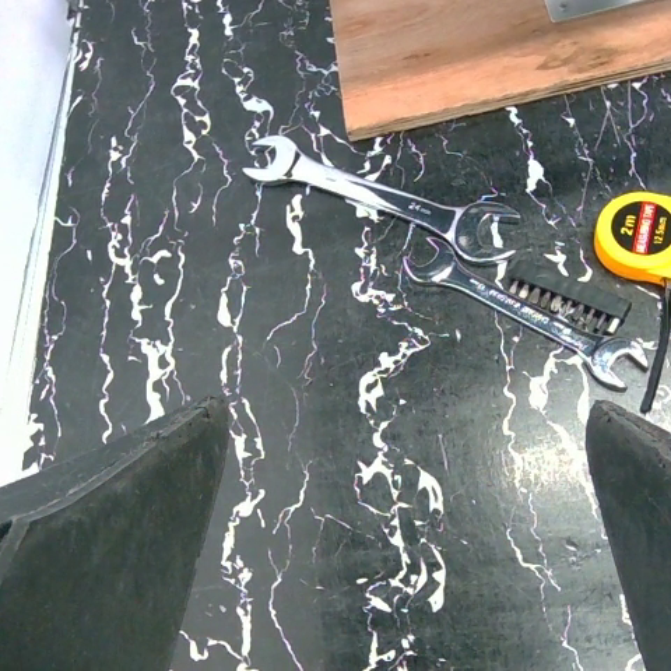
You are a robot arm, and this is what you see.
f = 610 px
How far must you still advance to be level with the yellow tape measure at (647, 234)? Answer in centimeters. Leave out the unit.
21.2
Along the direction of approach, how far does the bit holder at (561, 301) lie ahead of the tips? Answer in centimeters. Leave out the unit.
18.6
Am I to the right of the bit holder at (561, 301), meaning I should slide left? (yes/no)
No.
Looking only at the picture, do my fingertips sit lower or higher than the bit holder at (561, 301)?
Lower.
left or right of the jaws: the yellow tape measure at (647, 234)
right
